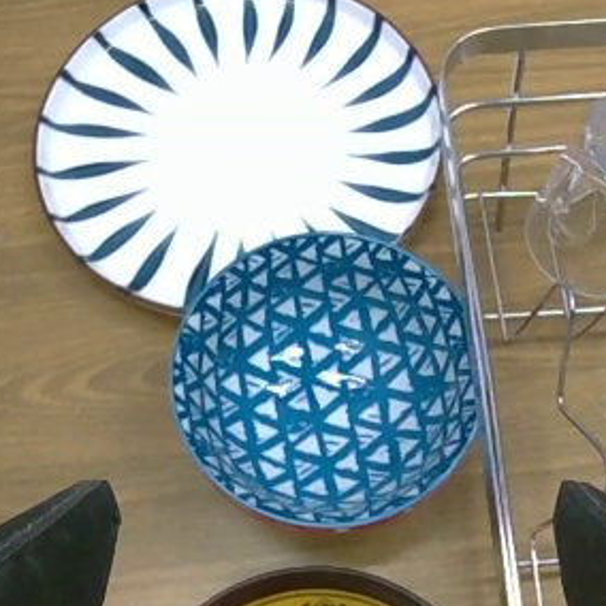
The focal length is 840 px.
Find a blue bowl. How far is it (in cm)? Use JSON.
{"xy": [323, 357], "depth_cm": 36.3}
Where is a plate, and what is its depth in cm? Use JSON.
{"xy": [242, 112], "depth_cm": 43.0}
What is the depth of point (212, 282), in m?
0.323
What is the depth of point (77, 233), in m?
0.399
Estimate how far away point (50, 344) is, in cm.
39.4
